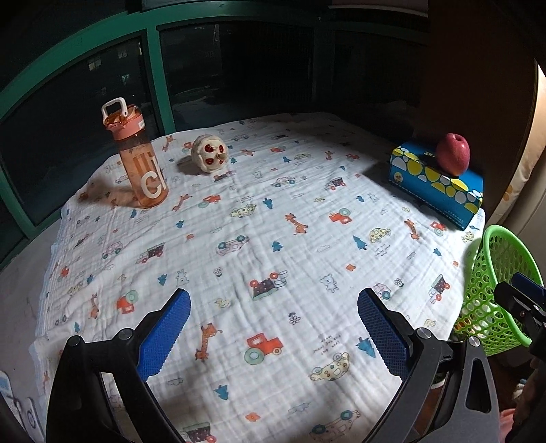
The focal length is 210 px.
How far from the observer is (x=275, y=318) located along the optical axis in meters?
0.24

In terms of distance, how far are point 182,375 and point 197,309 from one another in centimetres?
9.0

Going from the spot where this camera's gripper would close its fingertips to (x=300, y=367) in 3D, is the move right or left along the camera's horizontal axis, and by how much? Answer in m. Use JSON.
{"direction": "right", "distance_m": 0.031}

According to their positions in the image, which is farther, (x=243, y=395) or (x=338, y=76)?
(x=338, y=76)

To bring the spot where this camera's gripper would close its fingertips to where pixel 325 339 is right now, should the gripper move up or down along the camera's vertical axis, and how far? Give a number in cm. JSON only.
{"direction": "down", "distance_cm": 9.0}

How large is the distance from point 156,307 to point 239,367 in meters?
0.14

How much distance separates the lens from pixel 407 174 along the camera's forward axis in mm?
367

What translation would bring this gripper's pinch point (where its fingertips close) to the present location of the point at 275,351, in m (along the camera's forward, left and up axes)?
(0.078, -0.004, -0.100)

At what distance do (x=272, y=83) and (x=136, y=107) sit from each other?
0.52m

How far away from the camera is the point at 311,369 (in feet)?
0.63

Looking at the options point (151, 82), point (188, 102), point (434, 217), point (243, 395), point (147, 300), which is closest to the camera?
point (243, 395)

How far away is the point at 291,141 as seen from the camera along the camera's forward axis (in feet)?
1.87

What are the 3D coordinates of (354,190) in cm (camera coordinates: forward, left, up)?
(40.3, -16.9, 8.4)

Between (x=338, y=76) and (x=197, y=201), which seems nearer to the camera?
(x=197, y=201)

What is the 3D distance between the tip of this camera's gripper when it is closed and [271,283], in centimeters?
14.4

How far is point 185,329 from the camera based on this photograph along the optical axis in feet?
0.74

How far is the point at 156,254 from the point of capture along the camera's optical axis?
12.10 inches

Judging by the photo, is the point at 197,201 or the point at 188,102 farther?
the point at 188,102

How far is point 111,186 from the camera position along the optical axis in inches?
18.30

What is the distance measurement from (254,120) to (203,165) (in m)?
0.33

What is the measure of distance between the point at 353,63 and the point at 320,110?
26.8cm

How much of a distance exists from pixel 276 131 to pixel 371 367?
660 mm

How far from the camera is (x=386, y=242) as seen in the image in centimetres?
30.7

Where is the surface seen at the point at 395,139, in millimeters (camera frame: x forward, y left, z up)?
(592, -432, 325)

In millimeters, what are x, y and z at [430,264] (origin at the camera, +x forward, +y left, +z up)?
(265, -253, -53)

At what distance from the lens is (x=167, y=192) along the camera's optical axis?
0.41m

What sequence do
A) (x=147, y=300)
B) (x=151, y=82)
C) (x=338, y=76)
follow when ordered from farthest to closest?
(x=338, y=76)
(x=151, y=82)
(x=147, y=300)
